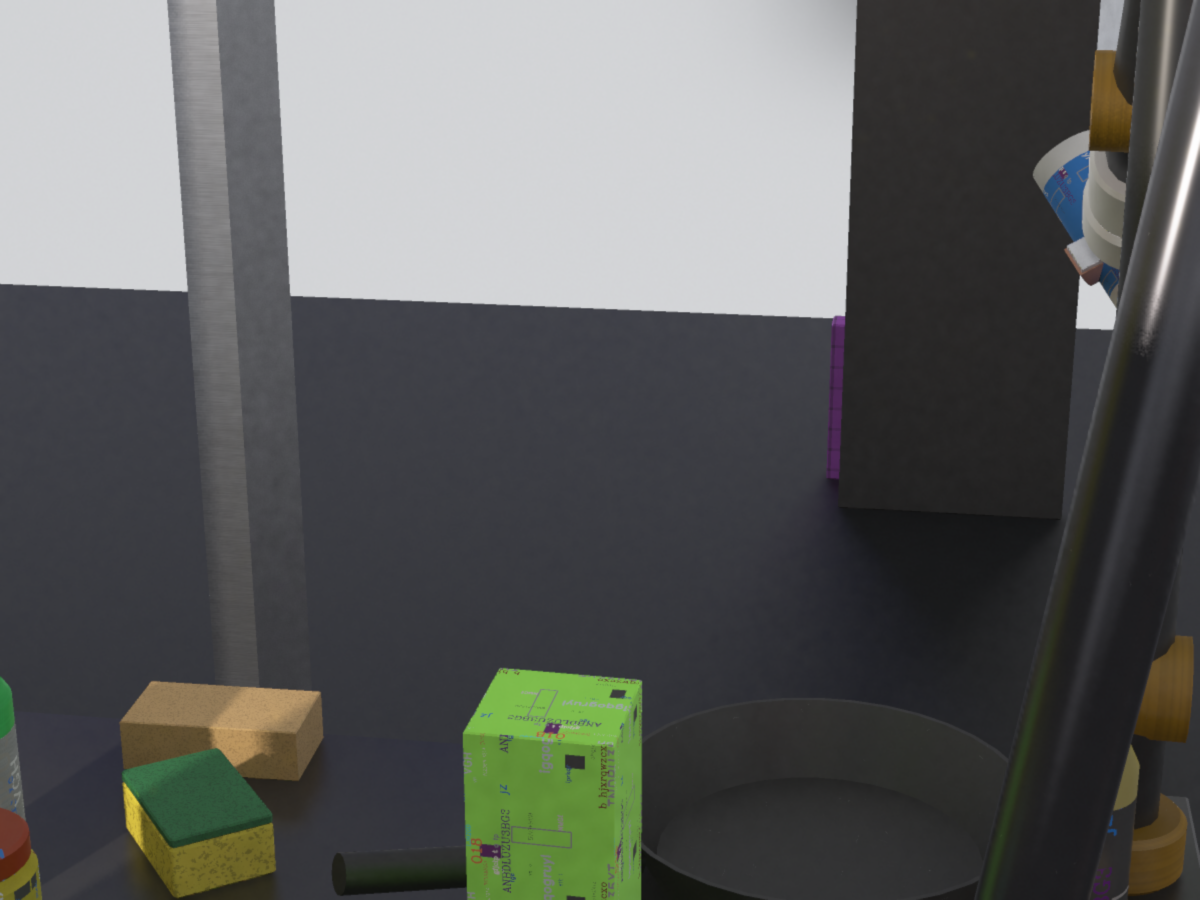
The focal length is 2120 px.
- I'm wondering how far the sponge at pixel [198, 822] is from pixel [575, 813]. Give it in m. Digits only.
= 0.32
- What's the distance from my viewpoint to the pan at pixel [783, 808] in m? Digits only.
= 1.26
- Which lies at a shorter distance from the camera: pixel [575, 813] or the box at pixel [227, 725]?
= pixel [575, 813]
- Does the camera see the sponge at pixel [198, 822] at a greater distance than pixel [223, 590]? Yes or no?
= No
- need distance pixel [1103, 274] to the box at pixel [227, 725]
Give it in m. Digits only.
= 0.67
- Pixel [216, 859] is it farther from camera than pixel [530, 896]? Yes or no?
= Yes
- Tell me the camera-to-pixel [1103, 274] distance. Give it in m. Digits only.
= 1.46
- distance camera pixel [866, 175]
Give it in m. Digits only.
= 4.06
